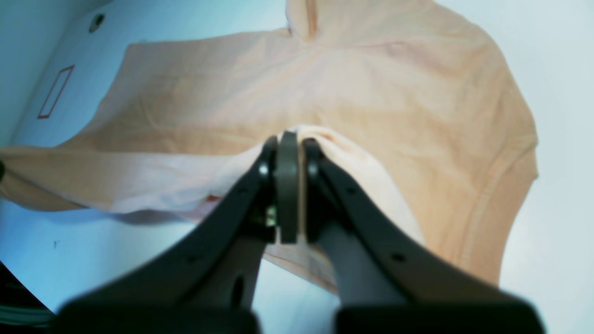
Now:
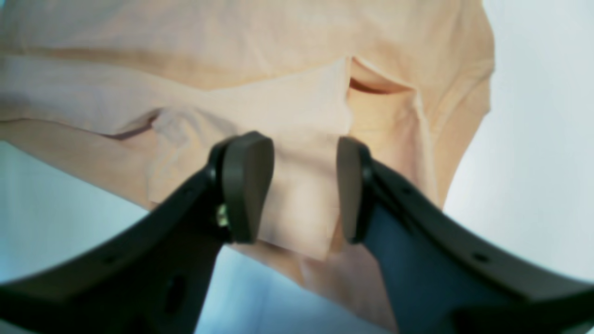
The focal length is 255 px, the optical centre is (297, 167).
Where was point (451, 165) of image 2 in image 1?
[506, 224]
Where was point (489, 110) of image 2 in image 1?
[537, 176]
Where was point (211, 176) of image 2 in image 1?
on the gripper
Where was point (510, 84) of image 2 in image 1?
[555, 154]
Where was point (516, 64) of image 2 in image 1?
[559, 137]
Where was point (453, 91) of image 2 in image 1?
[500, 160]
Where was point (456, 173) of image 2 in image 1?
[511, 232]
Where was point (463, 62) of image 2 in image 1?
[507, 136]
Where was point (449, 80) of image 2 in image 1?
[496, 150]
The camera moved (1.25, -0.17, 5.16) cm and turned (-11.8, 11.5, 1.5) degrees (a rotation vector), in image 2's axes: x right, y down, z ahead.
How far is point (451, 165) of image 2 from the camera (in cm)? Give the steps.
In image 1: (506, 224)
Lens distortion: small
Without the rotation = (506, 224) rotated by (11.8, -11.5, -1.5) degrees = (429, 163)
Parallax in x = 429 - 451 = -22 px
Pixels from centre = 429 - 297 = 132 px
Depth = (focal length * move right - pixels from centre * move ahead) / parallax = (255 * 1.25 - 132 * 5.16) / (-22) = (318.75 - 681.12) / (-22) = -362.37 / (-22) = 16.5 cm
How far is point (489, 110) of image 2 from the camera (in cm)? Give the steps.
In image 1: (537, 176)
Lens distortion: small
Without the rotation = (537, 176) rotated by (11.8, -11.5, -1.5) degrees = (457, 121)
Parallax in x = 457 - 489 = -32 px
Pixels from centre = 457 - 297 = 160 px
Depth = (focal length * move right - pixels from centre * move ahead) / parallax = (255 * 1.25 - 160 * 5.16) / (-32) = (318.75 - 825.6) / (-32) = -506.85 / (-32) = 15.8 cm
